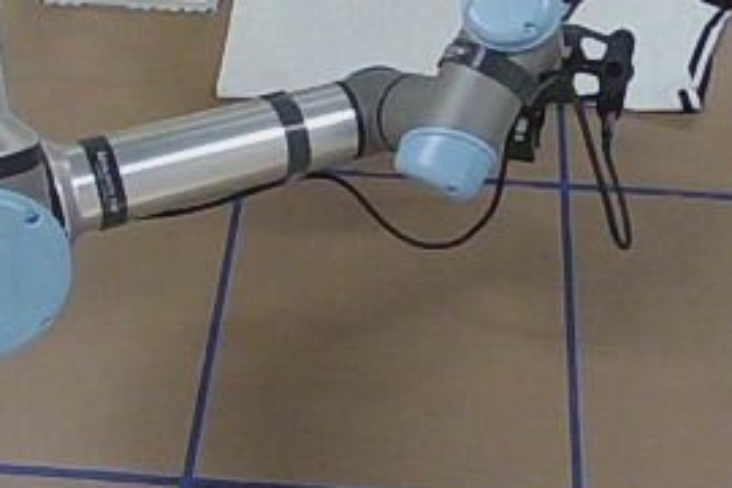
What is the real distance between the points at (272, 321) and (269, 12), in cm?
48.6
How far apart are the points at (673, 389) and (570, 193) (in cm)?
27.3
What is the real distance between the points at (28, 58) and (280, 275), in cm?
49.7
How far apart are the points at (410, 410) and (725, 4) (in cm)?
75.8
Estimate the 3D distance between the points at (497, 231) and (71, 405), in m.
0.520
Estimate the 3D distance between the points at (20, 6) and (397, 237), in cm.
65.4
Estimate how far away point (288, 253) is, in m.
1.181
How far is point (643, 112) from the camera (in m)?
1.304
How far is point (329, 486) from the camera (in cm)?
101.6
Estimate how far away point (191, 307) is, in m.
1.138
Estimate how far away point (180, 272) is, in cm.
116.3
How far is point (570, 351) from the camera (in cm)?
110.8
